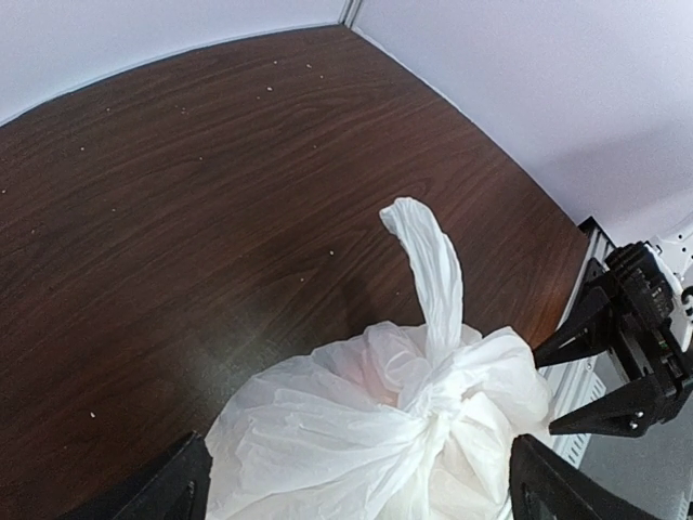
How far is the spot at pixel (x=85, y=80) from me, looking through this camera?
387 millimetres

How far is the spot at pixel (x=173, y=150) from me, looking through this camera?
378 millimetres

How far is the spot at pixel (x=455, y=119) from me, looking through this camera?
624 millimetres

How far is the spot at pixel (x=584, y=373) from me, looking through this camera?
430 millimetres

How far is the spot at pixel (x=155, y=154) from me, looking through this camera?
366 millimetres

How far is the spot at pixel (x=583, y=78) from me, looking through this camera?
497 millimetres

